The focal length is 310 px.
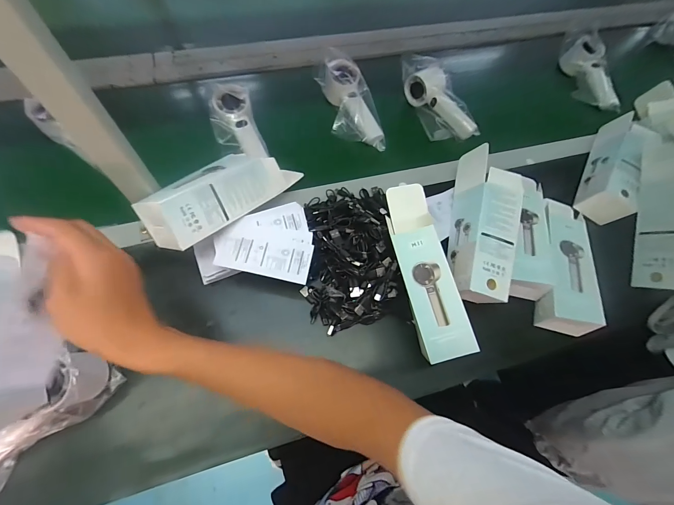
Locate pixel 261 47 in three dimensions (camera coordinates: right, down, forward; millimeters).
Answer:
(-158, -433, 651)

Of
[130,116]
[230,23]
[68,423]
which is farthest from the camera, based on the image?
[230,23]

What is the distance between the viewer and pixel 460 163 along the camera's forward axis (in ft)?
1.65

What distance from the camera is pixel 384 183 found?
51.8 centimetres

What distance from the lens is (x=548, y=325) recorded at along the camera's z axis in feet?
1.42

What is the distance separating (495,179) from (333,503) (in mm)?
469

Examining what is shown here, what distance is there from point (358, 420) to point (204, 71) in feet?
2.19

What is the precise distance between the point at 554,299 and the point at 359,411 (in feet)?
1.01

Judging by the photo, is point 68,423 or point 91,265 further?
point 68,423

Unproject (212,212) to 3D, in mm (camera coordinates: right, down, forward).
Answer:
(-150, -48, 374)

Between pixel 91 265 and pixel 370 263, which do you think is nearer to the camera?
pixel 91 265

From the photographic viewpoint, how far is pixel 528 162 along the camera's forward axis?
0.57m

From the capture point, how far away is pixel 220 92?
0.51 m

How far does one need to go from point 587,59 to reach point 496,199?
515 millimetres

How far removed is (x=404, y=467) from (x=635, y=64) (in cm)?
121.0

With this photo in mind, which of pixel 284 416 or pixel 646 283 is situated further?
pixel 646 283

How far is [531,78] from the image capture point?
2.489 feet

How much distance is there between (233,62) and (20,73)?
46.8 centimetres

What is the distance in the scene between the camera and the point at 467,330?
1.191 feet

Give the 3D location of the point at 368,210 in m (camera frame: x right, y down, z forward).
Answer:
(0.050, -0.067, 0.486)

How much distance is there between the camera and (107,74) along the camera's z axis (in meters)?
0.58

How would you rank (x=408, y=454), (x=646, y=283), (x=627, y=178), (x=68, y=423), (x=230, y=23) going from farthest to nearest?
(x=230, y=23) → (x=627, y=178) → (x=646, y=283) → (x=68, y=423) → (x=408, y=454)

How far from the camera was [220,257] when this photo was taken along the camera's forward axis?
390 millimetres
